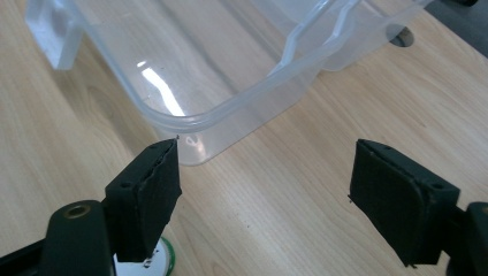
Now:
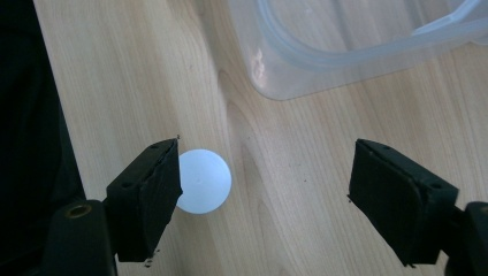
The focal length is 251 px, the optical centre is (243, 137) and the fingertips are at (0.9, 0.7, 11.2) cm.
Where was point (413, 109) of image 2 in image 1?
[314, 132]
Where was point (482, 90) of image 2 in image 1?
[356, 100]
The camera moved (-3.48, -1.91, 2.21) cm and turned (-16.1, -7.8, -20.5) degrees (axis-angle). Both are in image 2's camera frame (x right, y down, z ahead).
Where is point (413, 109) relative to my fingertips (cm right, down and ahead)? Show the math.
Match in image 1: (314, 132)
Lens distortion: small
Corrected for the turn = (314, 132) rotated by (16.1, 7.8, 20.5) degrees = (365, 93)
Shift in x = 365 - 413 = -48 px
Pixels from centre = 365 - 243 = 122 px
Depth = (focal length * move right - pixels from centre * move ahead) / shift = (251 * (-3.48) - 122 * 2.21) / (-48) = (-873.48 - 269.62) / (-48) = -1143.1 / (-48) = 23.8 cm
Right of the camera ~ 16.3 cm
Down from the camera ~ -2.7 cm
From the fingertips = (right, down, depth) - fingertips = (16.3, -2.7, 23.8) - (0.9, 0.7, 11.2) = (15.4, -3.4, 12.6) cm
Would closing now pinch that exact spot? no
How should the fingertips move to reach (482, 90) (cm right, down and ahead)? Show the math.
Match in image 1: (356, 100)
Lens distortion: small
Corrected for the turn = (356, 100) rotated by (16.1, 7.8, 20.5) degrees = (429, 75)
Shift in x = 429 - 482 = -53 px
Pixels from centre = 429 - 243 = 186 px
Depth = (focal length * move right - pixels from centre * move ahead) / shift = (251 * (-3.48) - 186 * 2.21) / (-53) = (-873.48 - 411.06) / (-53) = -1284.54 / (-53) = 24.2 cm
Right of the camera ~ 23.3 cm
Down from the camera ~ -4.6 cm
From the fingertips = (right, down, depth) - fingertips = (23.3, -4.6, 24.2) - (0.9, 0.7, 11.2) = (22.4, -5.3, 13.0) cm
Would closing now pinch that exact spot? no
